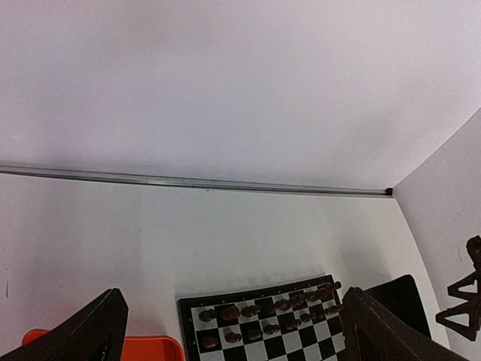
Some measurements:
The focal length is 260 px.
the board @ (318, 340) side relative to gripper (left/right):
Right.
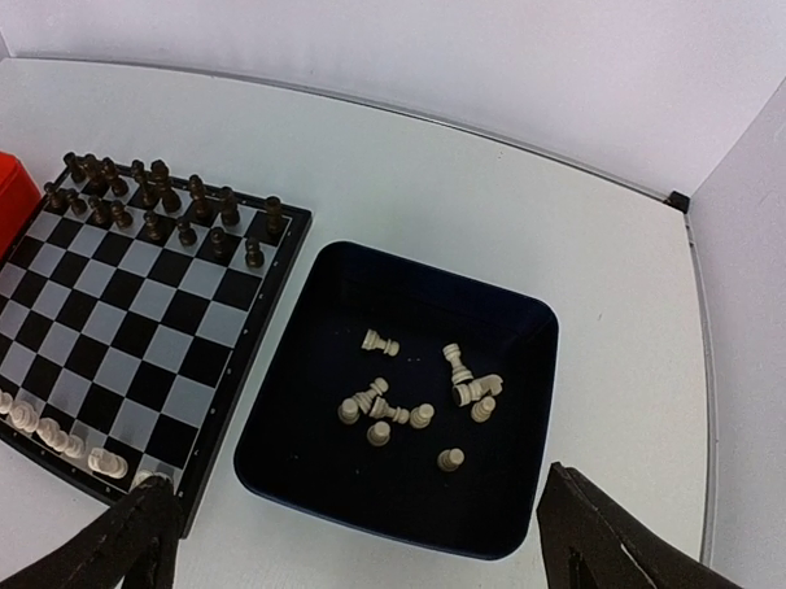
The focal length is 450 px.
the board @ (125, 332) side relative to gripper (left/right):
Left.
